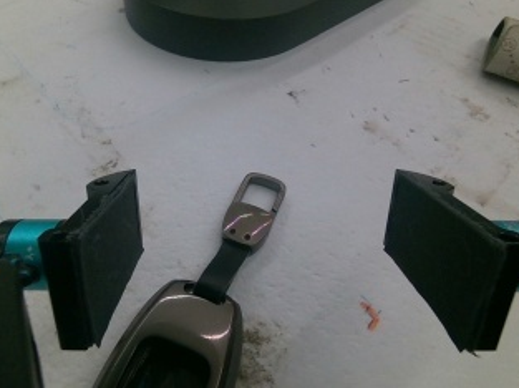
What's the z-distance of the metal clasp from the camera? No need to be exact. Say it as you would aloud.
Sixteen centimetres.
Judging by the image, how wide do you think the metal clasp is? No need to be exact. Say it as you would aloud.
Two centimetres.
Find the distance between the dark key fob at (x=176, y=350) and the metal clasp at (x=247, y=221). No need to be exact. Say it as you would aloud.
Six centimetres.
